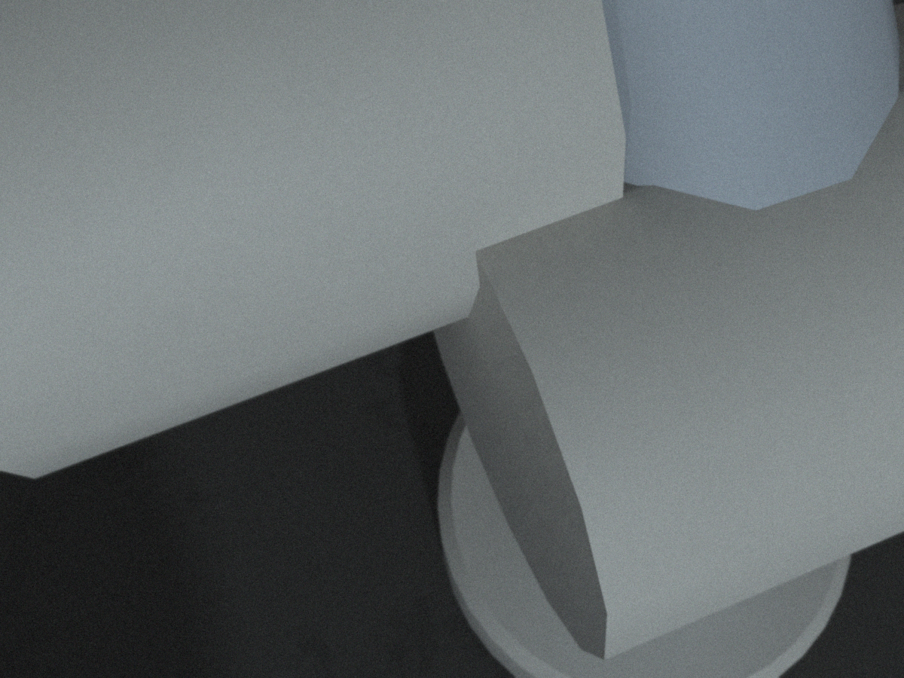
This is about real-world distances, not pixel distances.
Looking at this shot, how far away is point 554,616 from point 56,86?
21.0 centimetres

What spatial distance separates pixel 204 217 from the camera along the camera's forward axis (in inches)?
5.31

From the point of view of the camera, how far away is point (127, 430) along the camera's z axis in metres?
0.162

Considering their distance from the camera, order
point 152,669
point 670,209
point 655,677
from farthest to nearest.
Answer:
point 152,669 > point 655,677 > point 670,209

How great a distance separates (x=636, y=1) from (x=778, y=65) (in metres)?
0.023

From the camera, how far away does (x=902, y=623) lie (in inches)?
12.72

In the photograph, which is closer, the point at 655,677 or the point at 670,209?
the point at 670,209

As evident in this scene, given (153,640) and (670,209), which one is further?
(153,640)

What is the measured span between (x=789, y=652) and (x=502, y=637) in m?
0.078

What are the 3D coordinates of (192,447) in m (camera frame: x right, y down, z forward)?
(-0.086, 0.036, 0.351)

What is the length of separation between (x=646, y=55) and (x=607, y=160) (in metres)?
0.017

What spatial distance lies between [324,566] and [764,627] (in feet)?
0.439

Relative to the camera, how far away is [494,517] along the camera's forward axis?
0.303m

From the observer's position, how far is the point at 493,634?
29.3 cm

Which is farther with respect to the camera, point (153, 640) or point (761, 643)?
point (153, 640)

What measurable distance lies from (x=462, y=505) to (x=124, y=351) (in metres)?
0.176

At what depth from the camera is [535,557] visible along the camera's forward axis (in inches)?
8.13

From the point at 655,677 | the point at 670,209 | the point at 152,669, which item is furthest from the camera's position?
the point at 152,669

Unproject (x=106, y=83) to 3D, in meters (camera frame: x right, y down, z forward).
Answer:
(-0.042, -0.031, 0.128)

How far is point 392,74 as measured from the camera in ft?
0.440

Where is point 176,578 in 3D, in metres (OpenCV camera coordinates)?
(-0.087, 0.075, 0.333)

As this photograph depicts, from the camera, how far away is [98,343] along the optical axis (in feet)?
0.457

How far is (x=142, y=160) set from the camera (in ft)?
0.426
